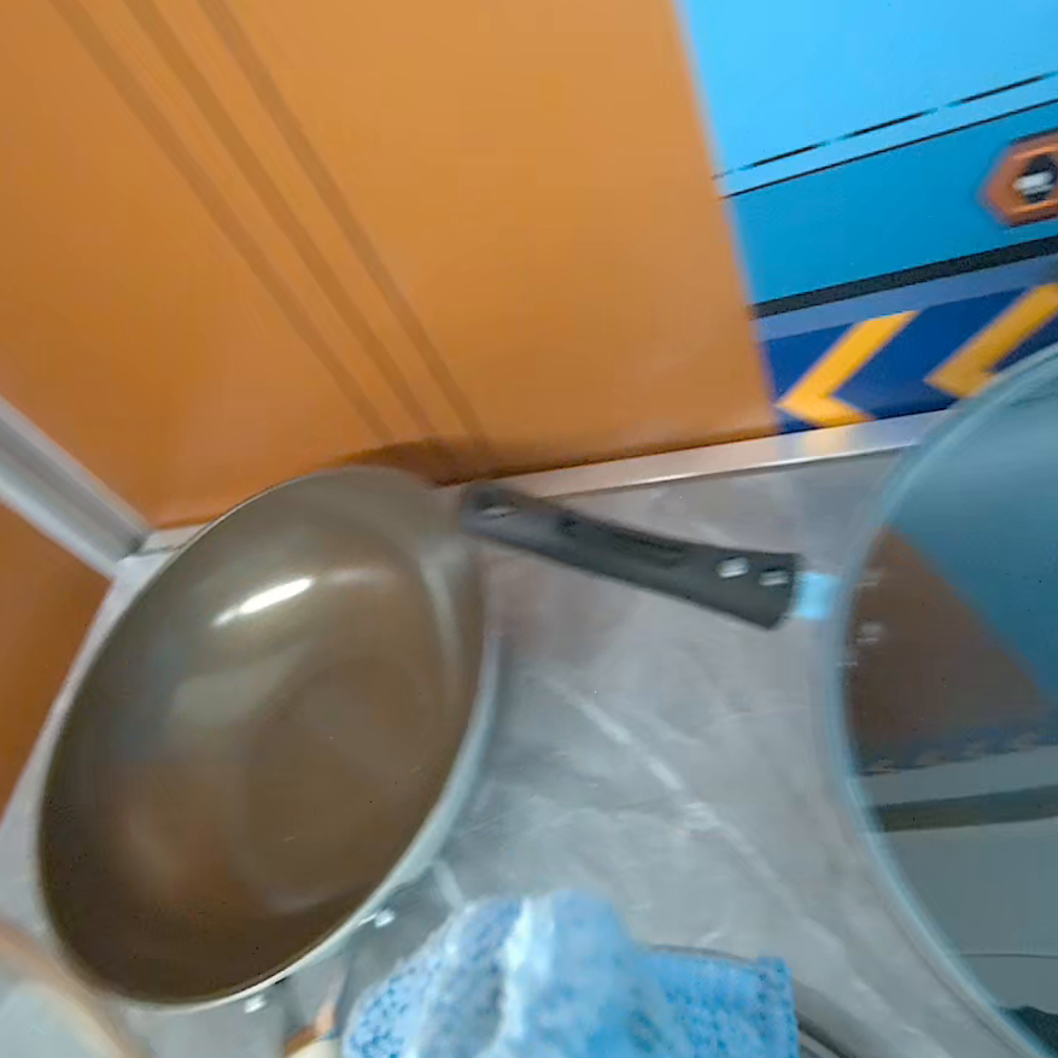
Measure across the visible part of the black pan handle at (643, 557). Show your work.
Physical size ≈ 16.2 cm
Edge pixels: (459, 514), (794, 594)
Size in the image = √((794 - 459)² + (594 - 514)²) = 344 px
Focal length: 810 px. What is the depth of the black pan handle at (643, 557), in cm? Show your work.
Distance = focal length · physical size / size in the image = 810 · 16.2 / 344 = 38.1 cm
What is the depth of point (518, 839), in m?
0.443
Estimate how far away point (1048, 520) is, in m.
0.350
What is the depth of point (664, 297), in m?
0.463
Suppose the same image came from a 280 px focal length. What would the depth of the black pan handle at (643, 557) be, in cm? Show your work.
Distance = focal length · physical size / size in the image = 280 · 16.2 / 344 = 13.2 cm
